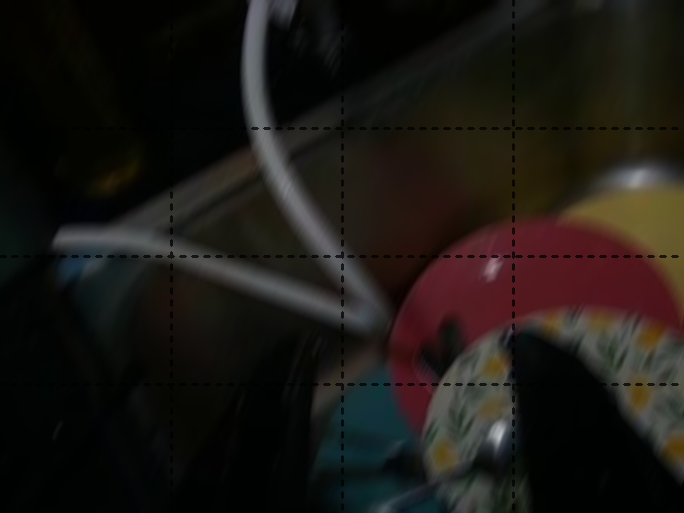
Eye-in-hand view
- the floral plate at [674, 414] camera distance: 41.3 centimetres
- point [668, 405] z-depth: 41.9 centimetres
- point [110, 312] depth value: 39.1 centimetres
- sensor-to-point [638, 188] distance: 60.6 centimetres
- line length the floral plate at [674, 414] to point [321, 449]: 24.2 centimetres
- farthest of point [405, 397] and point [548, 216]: point [548, 216]
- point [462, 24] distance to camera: 53.1 centimetres
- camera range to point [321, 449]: 49.6 centimetres
